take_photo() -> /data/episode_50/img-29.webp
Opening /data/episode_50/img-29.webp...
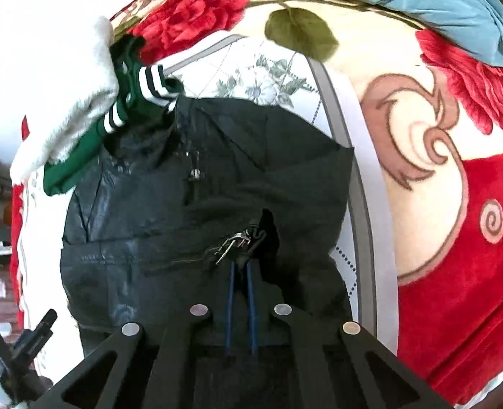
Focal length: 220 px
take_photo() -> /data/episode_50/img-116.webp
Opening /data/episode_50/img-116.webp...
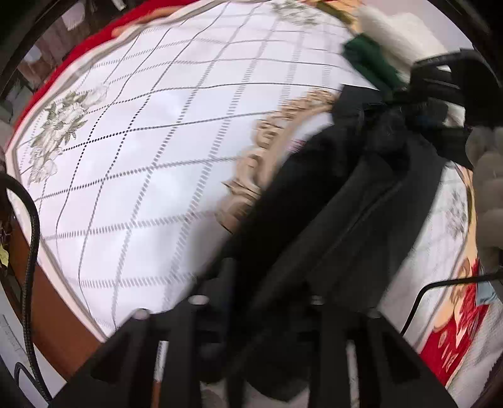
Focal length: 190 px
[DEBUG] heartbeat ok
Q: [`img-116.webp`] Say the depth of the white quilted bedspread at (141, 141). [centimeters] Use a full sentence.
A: The camera is separated from the white quilted bedspread at (141, 141) by 16.1 centimetres.
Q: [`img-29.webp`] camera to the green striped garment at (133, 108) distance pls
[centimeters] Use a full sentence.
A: The distance between the camera and the green striped garment at (133, 108) comes out to 28.9 centimetres.
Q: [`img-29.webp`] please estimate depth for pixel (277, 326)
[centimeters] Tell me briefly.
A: Measured from the camera, pixel (277, 326) is 7.1 centimetres away.
